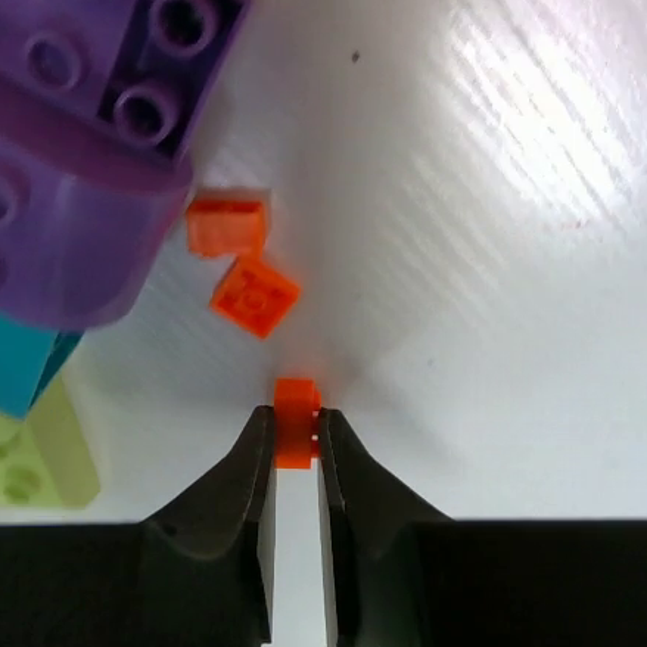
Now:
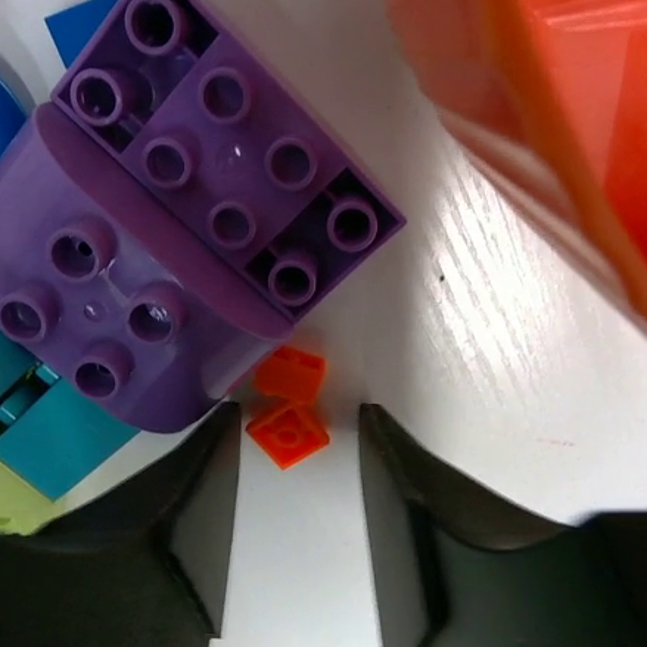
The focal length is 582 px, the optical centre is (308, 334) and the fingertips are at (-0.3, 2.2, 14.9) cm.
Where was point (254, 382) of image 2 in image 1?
[190, 248]
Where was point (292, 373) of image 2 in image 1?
[229, 226]
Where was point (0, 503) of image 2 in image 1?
out of view
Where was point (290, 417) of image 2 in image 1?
[248, 278]
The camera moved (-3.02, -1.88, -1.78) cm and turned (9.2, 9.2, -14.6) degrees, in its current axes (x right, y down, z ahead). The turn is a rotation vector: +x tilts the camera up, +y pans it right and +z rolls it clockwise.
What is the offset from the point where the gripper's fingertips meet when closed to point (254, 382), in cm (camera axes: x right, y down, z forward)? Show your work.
Match in image 1: (190, 248)
Lens distortion: small
Corrected for the turn = (190, 248) rotated by (-9.2, -9.2, 14.6) degrees = (107, 300)
Shift in x = 107 - 254 = -147 px
Pixels from centre = 107 - 308 = -201 px
Depth = (focal length * move right - pixels from centre * move ahead) / shift = (582 * (-3.02) - (-201) * (-1.78)) / (-147) = (-1757.64 - 357.78) / (-147) = -2115.42 / (-147) = 14.4 cm
Right of the camera = (x - centre x) * depth / focal length = (254 - 308) * 14.4 / 582 = -1.3 cm
Down from the camera = (y - centre y) * depth / focal length = (382 - 334) * 14.4 / 582 = 1.2 cm
From the fingertips = (right, down, depth) - fingertips = (-1.3, 1.2, 14.4) - (-0.3, 2.2, 14.9) = (-1.0, -1.0, -0.5) cm
Between the fingers? yes
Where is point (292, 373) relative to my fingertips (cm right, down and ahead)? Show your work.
Match in image 1: (229, 226)
Lens distortion: small
Corrected for the turn = (229, 226) rotated by (-9.2, -9.2, 14.6) degrees = (153, 289)
Shift in x = 153 - 292 = -139 px
Pixels from centre = 153 - 308 = -155 px
Depth = (focal length * move right - pixels from centre * move ahead) / shift = (582 * (-3.02) - (-155) * (-1.78)) / (-139) = (-1757.64 - 275.9) / (-139) = -2033.54 / (-139) = 14.6 cm
Right of the camera = (x - centre x) * depth / focal length = (292 - 308) * 14.6 / 582 = -0.4 cm
Down from the camera = (y - centre y) * depth / focal length = (373 - 334) * 14.6 / 582 = 1.0 cm
From the fingertips = (right, down, depth) - fingertips = (-0.4, 1.0, 14.6) - (-0.3, 2.2, 14.9) = (-0.1, -1.2, -0.3) cm
Between the fingers? maybe
